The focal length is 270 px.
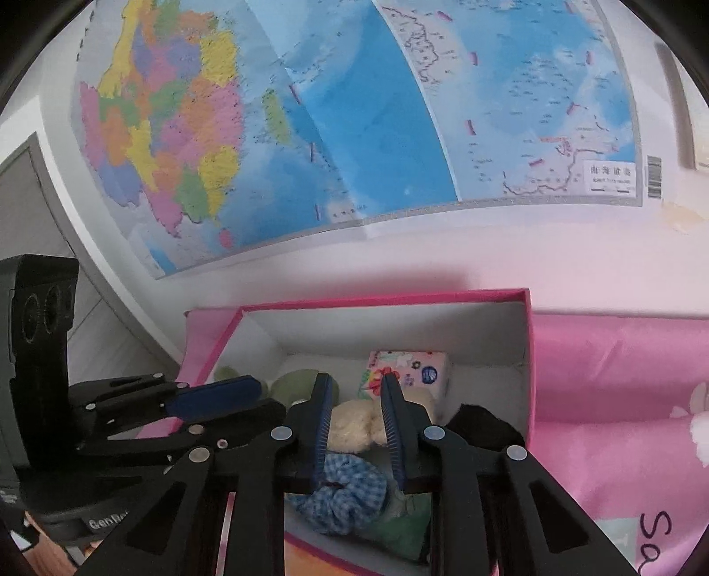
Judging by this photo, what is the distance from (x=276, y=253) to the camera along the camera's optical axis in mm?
284

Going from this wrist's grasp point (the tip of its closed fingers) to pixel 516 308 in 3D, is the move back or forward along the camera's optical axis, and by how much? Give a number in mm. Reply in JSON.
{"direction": "forward", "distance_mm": 27}

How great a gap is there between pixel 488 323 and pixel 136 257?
32.45 inches

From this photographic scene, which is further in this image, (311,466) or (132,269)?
(132,269)

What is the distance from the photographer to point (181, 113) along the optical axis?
18.1cm

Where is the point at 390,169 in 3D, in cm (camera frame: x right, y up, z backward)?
(2.3, 9.5, -16.4)

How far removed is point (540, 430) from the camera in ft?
0.530

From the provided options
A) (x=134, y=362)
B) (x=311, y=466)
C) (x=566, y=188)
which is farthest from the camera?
(x=134, y=362)

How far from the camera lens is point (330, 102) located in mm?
141

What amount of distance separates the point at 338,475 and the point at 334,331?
0.137 metres

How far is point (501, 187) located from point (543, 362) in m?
0.137

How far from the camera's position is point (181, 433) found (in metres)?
0.091

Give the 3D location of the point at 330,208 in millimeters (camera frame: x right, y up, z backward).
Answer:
(-21, 84, -210)

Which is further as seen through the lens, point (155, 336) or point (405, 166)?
point (155, 336)

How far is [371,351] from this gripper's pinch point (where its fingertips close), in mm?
136

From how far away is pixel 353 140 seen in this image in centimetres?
15.8

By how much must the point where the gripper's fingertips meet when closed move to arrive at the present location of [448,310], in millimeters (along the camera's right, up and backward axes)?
(63, 37, -54)

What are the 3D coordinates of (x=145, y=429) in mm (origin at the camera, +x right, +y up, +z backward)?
(-411, -228, -379)

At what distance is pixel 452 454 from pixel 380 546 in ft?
0.388

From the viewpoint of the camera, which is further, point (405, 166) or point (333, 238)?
point (333, 238)

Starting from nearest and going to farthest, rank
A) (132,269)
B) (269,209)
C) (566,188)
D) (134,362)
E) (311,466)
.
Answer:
(311,466) → (566,188) → (269,209) → (132,269) → (134,362)

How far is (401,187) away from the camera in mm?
171

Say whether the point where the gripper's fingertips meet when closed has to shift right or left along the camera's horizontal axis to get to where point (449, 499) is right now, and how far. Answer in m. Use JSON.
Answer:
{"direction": "right", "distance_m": 0.021}

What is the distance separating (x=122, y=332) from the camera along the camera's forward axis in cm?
100.4

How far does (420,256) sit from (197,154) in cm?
25.0

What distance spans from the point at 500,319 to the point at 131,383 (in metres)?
0.250

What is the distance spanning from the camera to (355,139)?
0.157 metres
